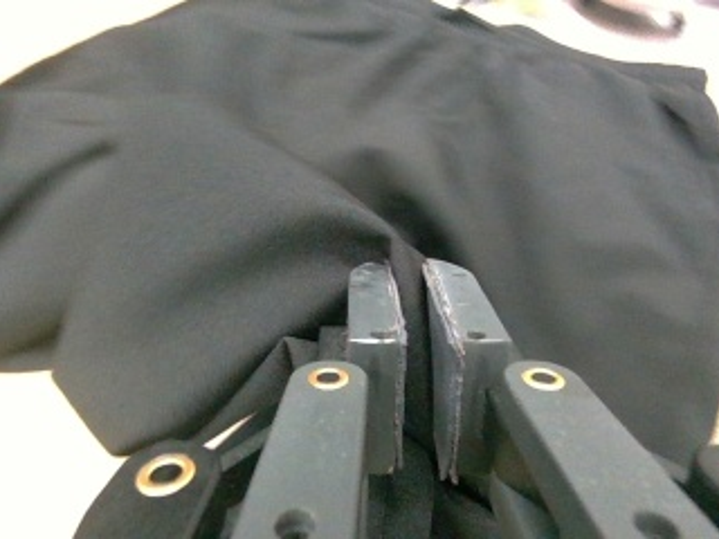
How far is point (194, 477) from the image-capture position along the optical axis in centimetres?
5.2

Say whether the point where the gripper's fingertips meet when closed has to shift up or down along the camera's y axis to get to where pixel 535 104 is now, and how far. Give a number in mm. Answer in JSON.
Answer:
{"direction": "up", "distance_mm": 99}

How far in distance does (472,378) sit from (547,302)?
14.2 cm

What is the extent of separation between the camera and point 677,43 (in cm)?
150.1

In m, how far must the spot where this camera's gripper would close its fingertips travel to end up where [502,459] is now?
0.049

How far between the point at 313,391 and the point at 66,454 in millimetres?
170

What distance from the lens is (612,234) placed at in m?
0.218

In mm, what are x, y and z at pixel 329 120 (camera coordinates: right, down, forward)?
(-18, -87, 283)

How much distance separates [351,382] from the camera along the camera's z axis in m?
0.068

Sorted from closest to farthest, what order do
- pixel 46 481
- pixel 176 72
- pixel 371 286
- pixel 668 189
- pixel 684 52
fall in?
pixel 371 286
pixel 46 481
pixel 668 189
pixel 176 72
pixel 684 52

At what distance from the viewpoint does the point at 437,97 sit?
1.005ft

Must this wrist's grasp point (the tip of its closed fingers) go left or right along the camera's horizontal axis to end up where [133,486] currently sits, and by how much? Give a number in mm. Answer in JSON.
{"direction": "left", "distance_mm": 34}

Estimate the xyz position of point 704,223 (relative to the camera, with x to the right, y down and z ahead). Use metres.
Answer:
(0.160, -0.021, 0.223)

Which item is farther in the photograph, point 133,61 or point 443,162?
point 133,61

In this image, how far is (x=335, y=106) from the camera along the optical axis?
0.291 m

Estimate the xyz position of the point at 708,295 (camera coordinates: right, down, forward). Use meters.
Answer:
(0.144, 0.011, 0.198)

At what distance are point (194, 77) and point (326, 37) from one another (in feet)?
0.311

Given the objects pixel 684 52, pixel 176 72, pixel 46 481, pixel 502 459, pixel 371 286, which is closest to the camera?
pixel 502 459

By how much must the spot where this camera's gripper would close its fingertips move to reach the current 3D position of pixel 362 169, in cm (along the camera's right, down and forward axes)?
(-0.8, -5.6, 13.1)

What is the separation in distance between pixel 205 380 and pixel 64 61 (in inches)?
13.49

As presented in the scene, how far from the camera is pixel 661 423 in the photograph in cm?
17.4

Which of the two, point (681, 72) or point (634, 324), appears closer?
point (634, 324)

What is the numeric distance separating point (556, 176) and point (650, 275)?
0.210 ft

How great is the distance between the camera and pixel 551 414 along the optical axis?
0.060 meters

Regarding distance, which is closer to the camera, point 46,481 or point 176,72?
point 46,481

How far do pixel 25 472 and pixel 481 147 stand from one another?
0.256 m

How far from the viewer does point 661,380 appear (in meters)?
0.181
